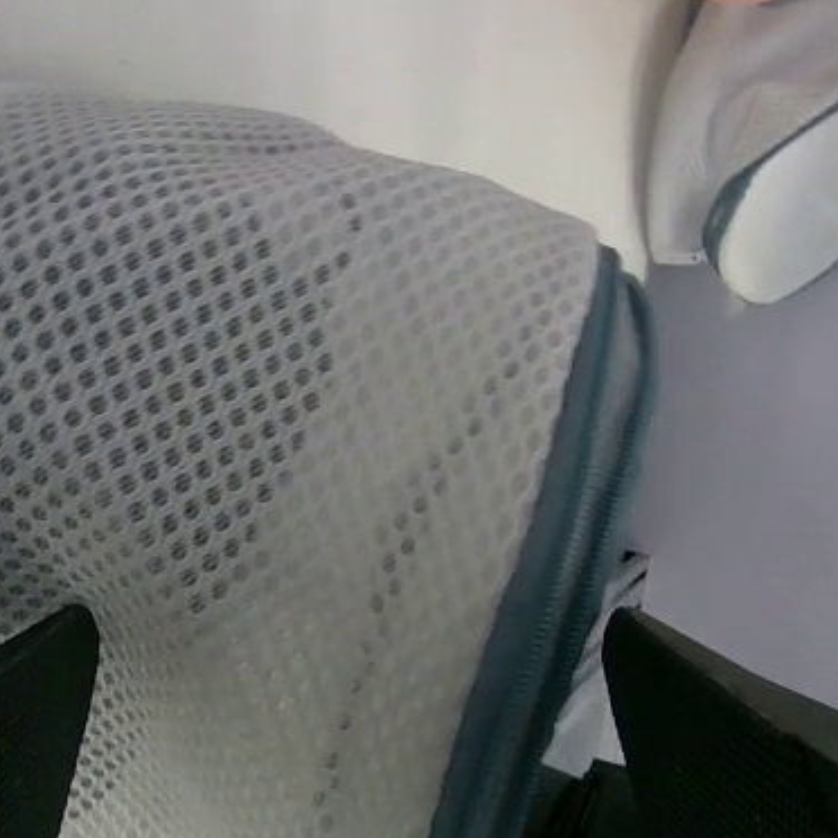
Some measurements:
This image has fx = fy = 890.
For alignment with the laundry bag near <163, 474>, what lateral step should the arm take (centimetres)? Positive means right.
=> -2.6
